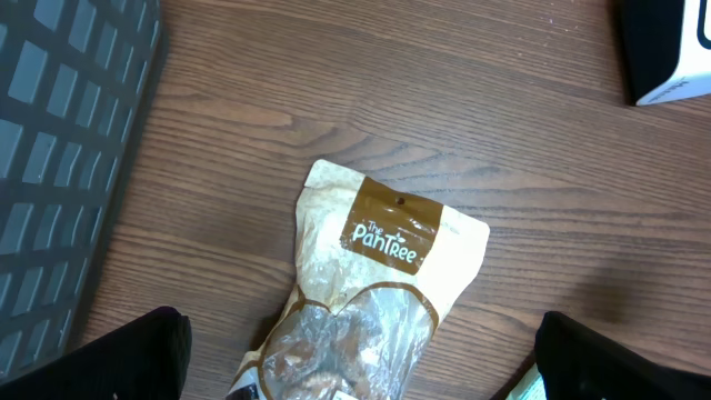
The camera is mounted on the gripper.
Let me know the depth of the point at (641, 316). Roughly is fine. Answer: about 319 millimetres
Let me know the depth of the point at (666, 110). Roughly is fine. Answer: about 334 millimetres
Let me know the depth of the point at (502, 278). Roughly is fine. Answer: about 313 millimetres
